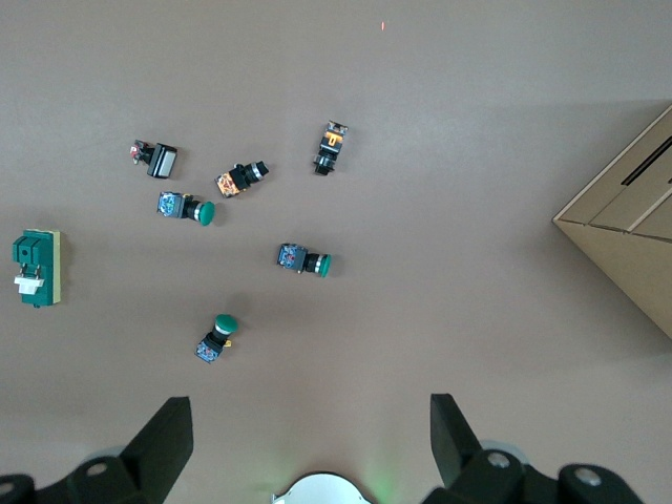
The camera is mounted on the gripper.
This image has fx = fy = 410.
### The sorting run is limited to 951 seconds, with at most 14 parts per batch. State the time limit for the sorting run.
951 seconds

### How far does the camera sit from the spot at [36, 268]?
Approximately 24.9 inches.

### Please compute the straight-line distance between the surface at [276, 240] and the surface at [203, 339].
Approximately 8.4 inches.

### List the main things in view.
Small electrical-looking parts, green block, cardboard box, black gripper fingers

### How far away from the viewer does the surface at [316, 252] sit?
Approximately 25.6 inches.

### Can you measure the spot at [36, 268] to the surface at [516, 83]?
Approximately 31.0 inches.

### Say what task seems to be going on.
Picking up or sorting small parts

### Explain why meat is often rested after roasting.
Resting helps the meat hold on to more of its juices when it is sliced.

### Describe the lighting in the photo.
Soft and fairly even

